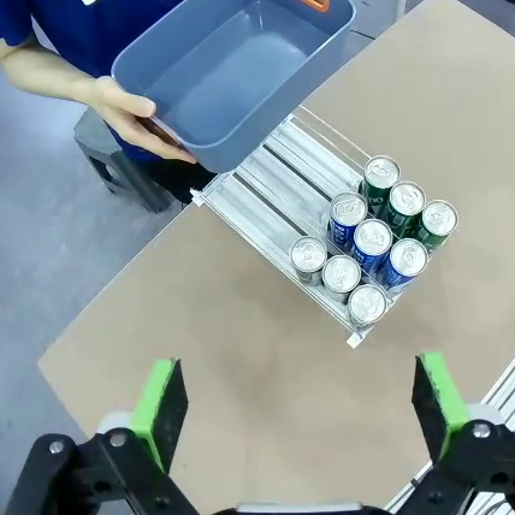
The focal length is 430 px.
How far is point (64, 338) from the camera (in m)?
0.689
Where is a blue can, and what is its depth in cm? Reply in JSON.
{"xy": [348, 207], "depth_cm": 58.9}
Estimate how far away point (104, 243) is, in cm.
166.9
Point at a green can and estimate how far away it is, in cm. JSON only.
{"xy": [403, 207], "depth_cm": 58.5}
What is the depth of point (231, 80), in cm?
56.1
